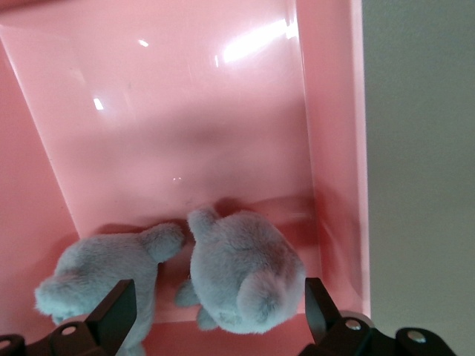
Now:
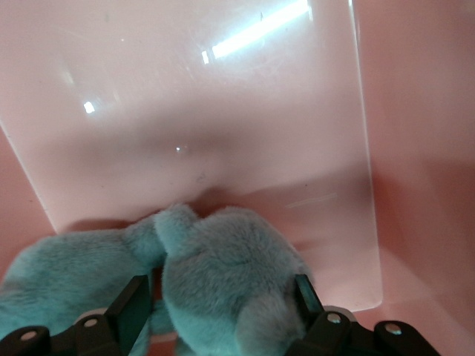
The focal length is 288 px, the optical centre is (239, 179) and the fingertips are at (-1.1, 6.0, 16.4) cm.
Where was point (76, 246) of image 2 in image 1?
[109, 245]
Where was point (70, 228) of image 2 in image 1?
[95, 232]
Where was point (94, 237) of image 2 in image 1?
[120, 239]
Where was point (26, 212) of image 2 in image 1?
[59, 217]
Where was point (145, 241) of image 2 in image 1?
[157, 243]
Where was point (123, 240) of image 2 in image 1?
[140, 242]
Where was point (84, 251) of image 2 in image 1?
[116, 249]
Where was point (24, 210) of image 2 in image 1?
[58, 215]
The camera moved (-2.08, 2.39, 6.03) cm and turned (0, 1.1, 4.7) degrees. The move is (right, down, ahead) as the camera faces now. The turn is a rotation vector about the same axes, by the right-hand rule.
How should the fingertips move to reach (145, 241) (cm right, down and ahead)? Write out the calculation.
Same point in image 1: (157, 243)
Lens distortion: too large to triangulate
Estimated depth ≈ 16.8 cm
Right of the camera = (x - centre x) * depth / focal length = (145 - 239) * 16.8 / 288 = -5.5 cm
Down from the camera = (y - centre y) * depth / focal length = (241 - 179) * 16.8 / 288 = 3.6 cm
From the fingertips = (right, down, depth) - fingertips = (-5.5, 3.6, 16.8) - (-1.1, 6.0, 16.4) = (-4.4, -2.4, 0.4) cm
Between the fingers? no
